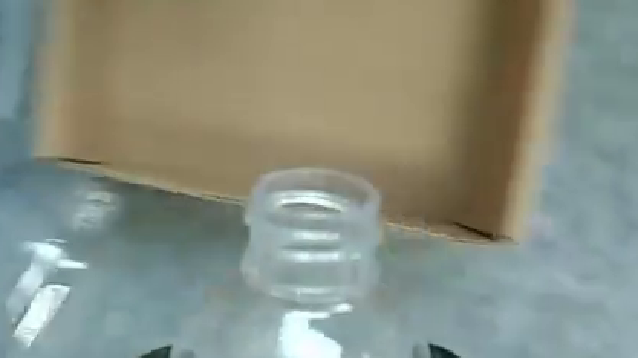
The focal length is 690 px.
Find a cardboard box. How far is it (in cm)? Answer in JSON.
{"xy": [366, 23], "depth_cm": 24.8}
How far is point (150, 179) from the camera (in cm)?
22.2
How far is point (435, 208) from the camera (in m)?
0.254
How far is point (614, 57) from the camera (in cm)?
25.3
